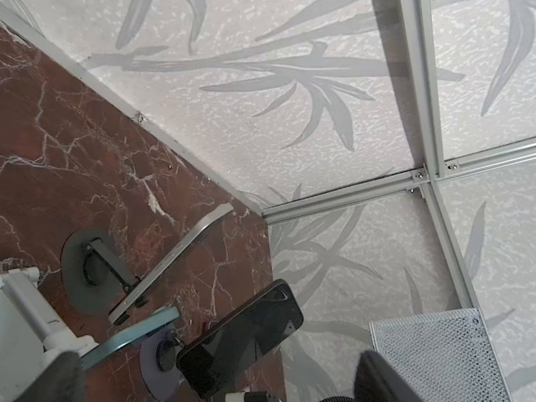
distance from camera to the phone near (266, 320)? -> Approx. 0.441 meters.
